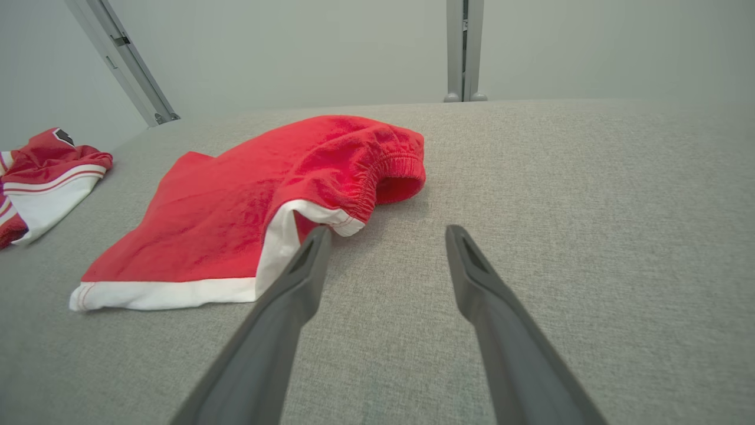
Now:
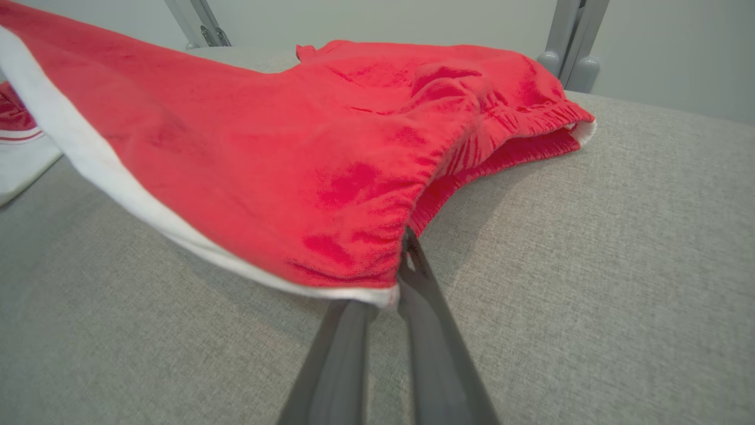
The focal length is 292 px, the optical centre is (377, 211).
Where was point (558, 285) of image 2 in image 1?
[476, 169]
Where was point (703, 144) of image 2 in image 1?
[539, 105]
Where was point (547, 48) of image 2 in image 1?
[449, 91]
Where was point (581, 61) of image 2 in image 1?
[474, 95]
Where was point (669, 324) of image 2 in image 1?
[533, 170]
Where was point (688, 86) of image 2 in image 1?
[546, 98]
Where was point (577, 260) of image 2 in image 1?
[483, 158]
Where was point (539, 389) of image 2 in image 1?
[478, 206]
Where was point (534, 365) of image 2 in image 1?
[473, 198]
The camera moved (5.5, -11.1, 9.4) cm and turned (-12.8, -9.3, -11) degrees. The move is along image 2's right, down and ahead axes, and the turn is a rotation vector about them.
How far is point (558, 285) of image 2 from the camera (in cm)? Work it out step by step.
Match in image 1: (476, 169)
Lens distortion: small
Without the rotation = (476, 169) rotated by (12.8, 9.3, 11) degrees = (554, 121)
Disparity in y = 121 - 285 = -164 px
Pixels from centre = 121 - 211 = -90 px
Depth = (focal length · move down - pixels from centre · move ahead) / disparity = (292 · (-11.1) - (-90) · 9.4) / (-164) = (-3241.2 - (-846)) / (-164) = -2395.2 / (-164) = 14.6 cm
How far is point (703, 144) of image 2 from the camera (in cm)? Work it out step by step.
Match in image 1: (539, 105)
Lens distortion: too large to triangulate
Estimated depth ≈ 19.4 cm
